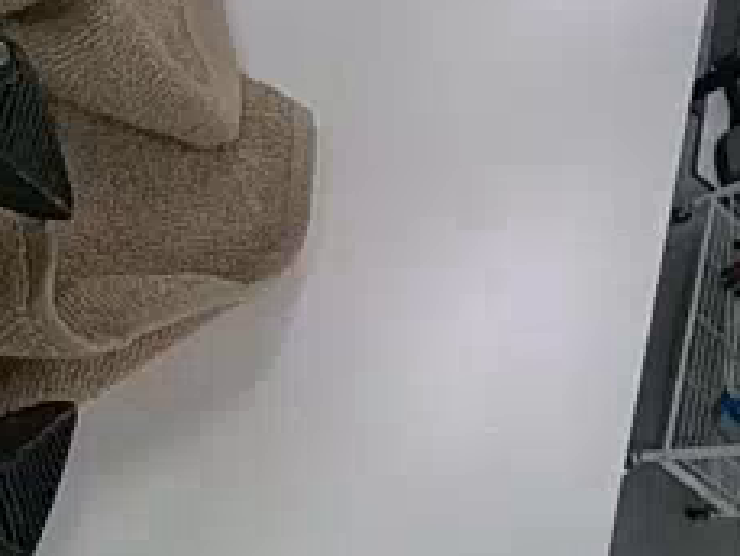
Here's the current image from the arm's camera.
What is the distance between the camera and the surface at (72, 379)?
It's roughly 19.7 centimeters from the lens.
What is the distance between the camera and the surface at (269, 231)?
It's roughly 24.9 centimeters from the lens.
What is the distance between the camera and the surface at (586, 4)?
It's roughly 40.7 centimeters from the lens.
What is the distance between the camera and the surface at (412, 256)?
It's roughly 29.4 centimeters from the lens.
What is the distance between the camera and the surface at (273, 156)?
It's roughly 25.2 centimeters from the lens.
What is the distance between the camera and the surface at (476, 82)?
It's roughly 34.3 centimeters from the lens.
